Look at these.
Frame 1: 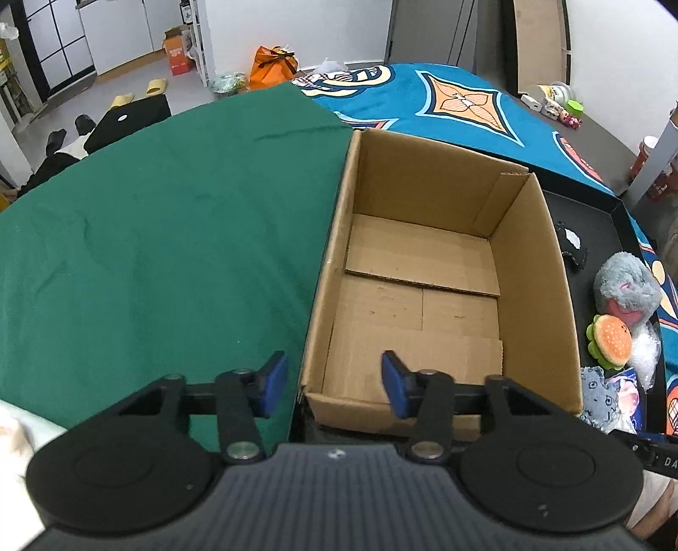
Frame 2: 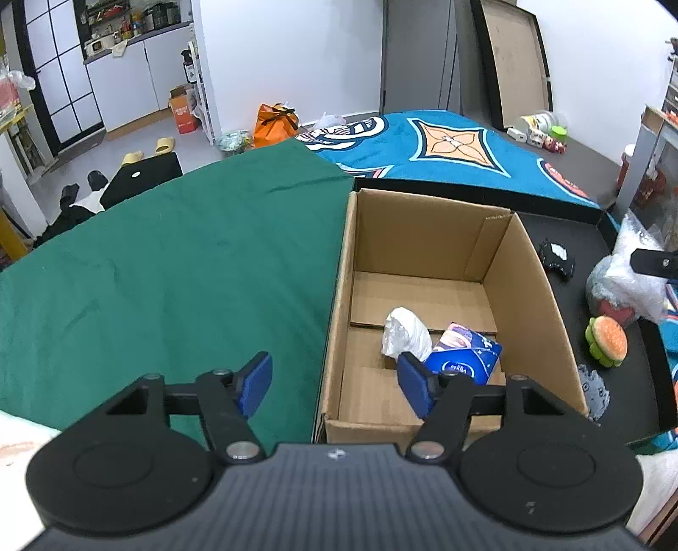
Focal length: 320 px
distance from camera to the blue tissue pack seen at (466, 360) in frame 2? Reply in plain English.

Approximately 22.5 cm.

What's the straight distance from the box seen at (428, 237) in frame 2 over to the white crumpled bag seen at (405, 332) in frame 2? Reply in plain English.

Roughly 10.4 cm.

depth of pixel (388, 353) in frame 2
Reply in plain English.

Its depth is about 23.5 cm.

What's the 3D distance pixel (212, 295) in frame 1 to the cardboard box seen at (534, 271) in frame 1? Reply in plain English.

It's about 27.2 cm.

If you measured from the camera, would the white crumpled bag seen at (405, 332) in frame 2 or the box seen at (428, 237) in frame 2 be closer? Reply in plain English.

The nearer one is the white crumpled bag.

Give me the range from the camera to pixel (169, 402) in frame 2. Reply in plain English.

Depth: 8.3 cm.

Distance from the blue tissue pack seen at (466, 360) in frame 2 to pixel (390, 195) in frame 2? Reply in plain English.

Roughly 15.1 cm in a straight line.

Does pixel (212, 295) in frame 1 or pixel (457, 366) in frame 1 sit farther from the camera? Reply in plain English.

Pixel (212, 295) in frame 1 is the farther one.

